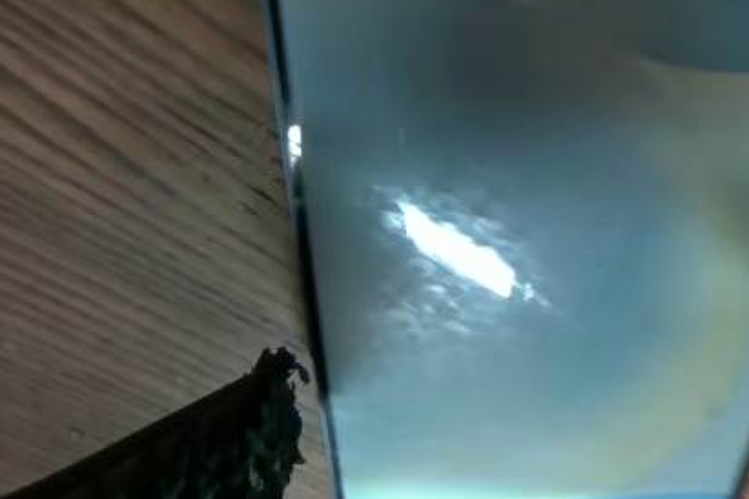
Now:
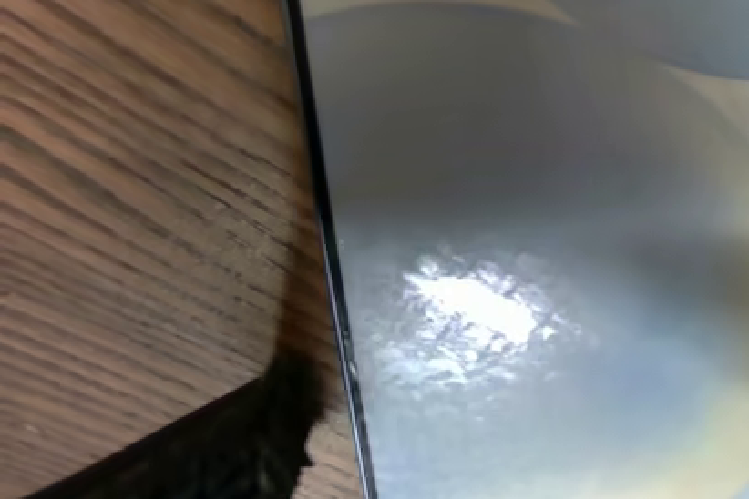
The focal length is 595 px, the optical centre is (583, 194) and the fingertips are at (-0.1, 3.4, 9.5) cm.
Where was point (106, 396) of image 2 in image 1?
[83, 320]
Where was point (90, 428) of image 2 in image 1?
[67, 350]
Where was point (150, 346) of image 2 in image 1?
[125, 277]
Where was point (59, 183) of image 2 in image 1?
[40, 116]
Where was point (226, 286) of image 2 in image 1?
[200, 226]
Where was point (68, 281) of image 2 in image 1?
[48, 210]
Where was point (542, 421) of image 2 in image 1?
[487, 370]
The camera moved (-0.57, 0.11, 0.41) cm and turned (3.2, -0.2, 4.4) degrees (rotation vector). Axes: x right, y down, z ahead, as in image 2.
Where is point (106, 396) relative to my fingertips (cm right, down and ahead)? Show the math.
Same point in image 1: (83, 320)
Lens distortion: small
With the camera's turn undone = (83, 320) rotated by (-3.2, 0.2, -4.4) degrees = (91, 393)
Disparity in x = 91 - 106 = -15 px
Pixels from centre = 91 - 583 = -492 px
Depth = (focal length * move right - pixels from centre * move ahead) / disparity = (595 * (-0.57) - (-492) * 0.41) / (-15) = (-339.15 - (-201.72)) / (-15) = -137.43 / (-15) = 9.2 cm
Right of the camera = (x - centre x) * depth / focal length = (106 - 583) * 9.2 / 595 = -7.4 cm
Down from the camera = (y - centre y) * depth / focal length = (396 - 194) * 9.2 / 595 = 3.1 cm
Offset = (right, down, depth) - fingertips = (-7.4, 3.1, 9.2) - (-0.1, 3.4, 9.5) = (-7.3, -0.3, -0.3) cm
Between the fingers? no
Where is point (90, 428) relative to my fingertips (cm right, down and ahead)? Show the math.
Same point in image 1: (67, 350)
Lens distortion: small, but the point shifts too little to triangulate reliably
Depth by eye ~ 9.8 cm
Right of the camera = (x - centre x) * depth / focal length = (90 - 583) * 9.8 / 595 = -8.1 cm
Down from the camera = (y - centre y) * depth / focal length = (428 - 194) * 9.8 / 595 = 3.9 cm
Offset = (right, down, depth) - fingertips = (-8.1, 3.9, 9.8) - (-0.1, 3.4, 9.5) = (-8.0, 0.5, 0.3) cm
Between the fingers? no
